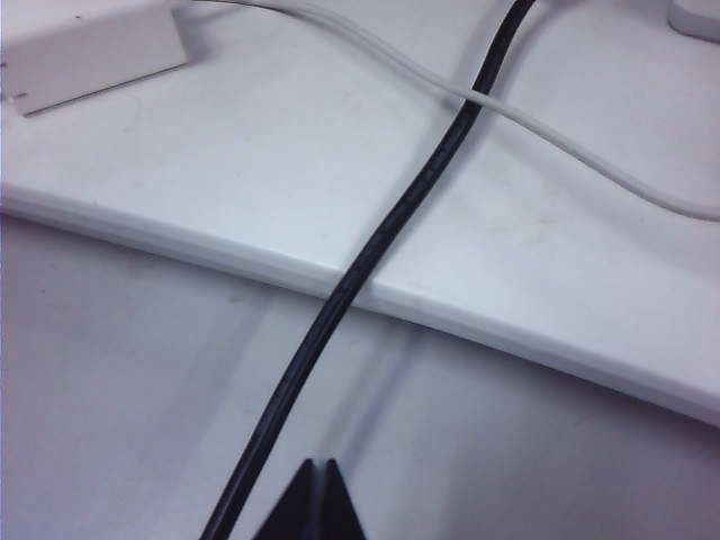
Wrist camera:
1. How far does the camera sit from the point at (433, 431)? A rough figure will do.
17 centimeters
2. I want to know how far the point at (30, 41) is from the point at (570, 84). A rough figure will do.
21 centimeters
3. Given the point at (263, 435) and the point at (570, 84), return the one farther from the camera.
the point at (570, 84)
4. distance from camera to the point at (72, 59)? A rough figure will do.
19 centimeters
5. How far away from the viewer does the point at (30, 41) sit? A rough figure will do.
18 centimeters
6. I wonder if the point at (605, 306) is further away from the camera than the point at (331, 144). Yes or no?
no
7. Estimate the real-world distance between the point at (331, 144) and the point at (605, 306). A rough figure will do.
11 centimeters
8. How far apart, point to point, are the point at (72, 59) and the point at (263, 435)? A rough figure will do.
16 centimeters
